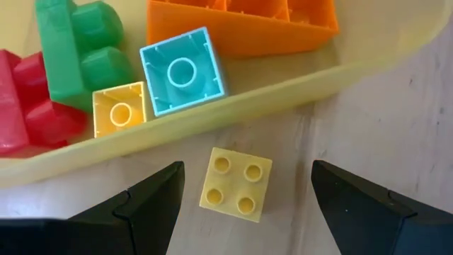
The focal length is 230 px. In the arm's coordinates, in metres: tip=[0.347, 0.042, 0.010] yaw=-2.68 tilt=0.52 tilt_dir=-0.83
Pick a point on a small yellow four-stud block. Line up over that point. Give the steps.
Small yellow four-stud block: at (236, 181)
Where the gripper would land: (250, 169)
Gap right in the image ≈ -0.008 m
Gap up in the image ≈ -0.006 m
Image right, in the arm's axes = (cos(yaw), sin(yaw)) = (cos(-2.68), sin(-2.68)) = (-0.895, -0.445)
Image up, in the arm's axes = (-sin(yaw), cos(yaw)) = (0.445, -0.895)
Move = gap right × image right + gap up × image up = -0.008 × (-0.895, -0.445) + (-0.006) × (0.445, -0.895) = (0.004, 0.009) m
Target = tip + move = (0.347, 0.042) + (0.004, 0.009) = (0.351, 0.051) m
Distance to move = √(0.004² + 0.009²) = 0.010 m
Lined up to begin with (within 0.02 m)? 0.010 < 0.02, so yes
